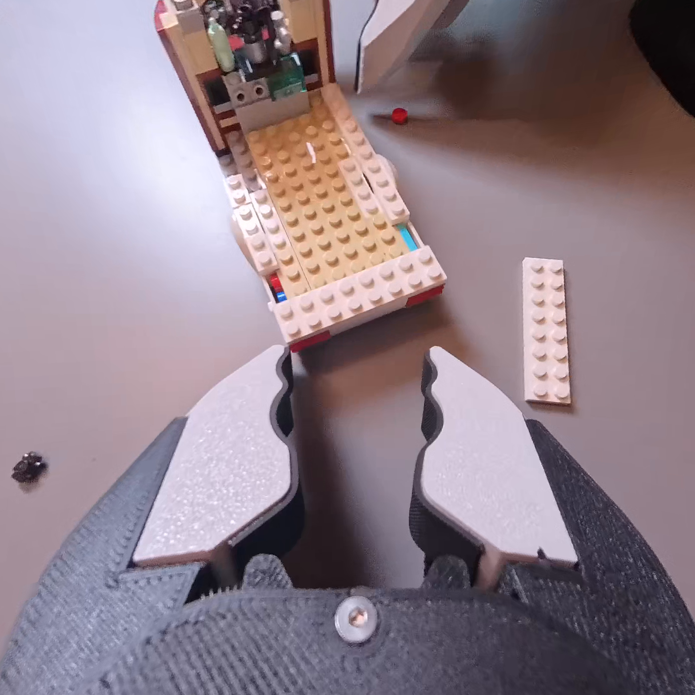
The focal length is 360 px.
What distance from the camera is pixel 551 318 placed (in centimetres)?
14.9

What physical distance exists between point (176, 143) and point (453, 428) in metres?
0.203

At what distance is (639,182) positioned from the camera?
0.173 m

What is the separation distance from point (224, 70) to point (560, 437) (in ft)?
0.623

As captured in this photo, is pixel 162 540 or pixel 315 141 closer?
pixel 162 540

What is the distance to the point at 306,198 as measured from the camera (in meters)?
0.152

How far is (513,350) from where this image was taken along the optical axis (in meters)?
0.147

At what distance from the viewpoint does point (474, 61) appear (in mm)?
208

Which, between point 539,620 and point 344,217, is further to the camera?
point 344,217

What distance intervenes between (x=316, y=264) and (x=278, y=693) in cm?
12.4

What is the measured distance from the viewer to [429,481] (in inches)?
2.85

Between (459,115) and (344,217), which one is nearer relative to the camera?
(344,217)

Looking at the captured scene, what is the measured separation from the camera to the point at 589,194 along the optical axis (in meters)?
0.172

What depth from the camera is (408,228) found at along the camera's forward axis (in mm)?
151

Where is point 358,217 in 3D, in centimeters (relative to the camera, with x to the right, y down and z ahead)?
(0.5, -5.2, 14.9)

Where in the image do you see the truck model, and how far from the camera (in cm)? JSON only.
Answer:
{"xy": [319, 206], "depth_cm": 15.3}

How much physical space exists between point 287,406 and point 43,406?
0.117m

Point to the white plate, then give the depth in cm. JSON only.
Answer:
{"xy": [547, 331], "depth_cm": 14.7}

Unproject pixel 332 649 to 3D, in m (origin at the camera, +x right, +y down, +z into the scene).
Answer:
(-0.002, 0.040, 0.044)

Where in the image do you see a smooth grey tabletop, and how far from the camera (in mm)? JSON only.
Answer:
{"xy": [70, 225], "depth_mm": 183}
